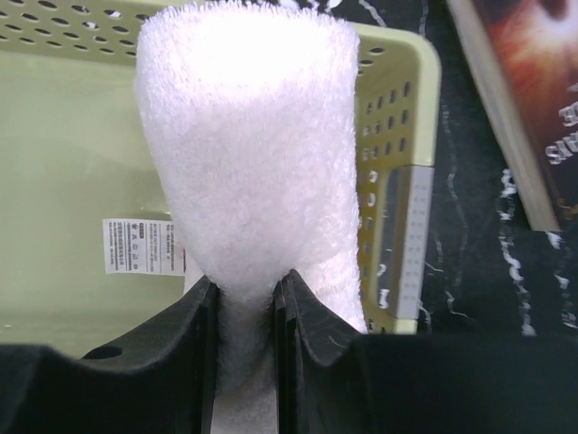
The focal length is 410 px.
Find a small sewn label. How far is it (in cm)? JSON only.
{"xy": [143, 249], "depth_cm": 27.1}
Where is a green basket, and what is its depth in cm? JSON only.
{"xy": [12, 162], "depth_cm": 25.7}
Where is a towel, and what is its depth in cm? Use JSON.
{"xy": [247, 66], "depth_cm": 10.2}
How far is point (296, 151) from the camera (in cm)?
11.2
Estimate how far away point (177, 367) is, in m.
0.07
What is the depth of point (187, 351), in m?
0.08
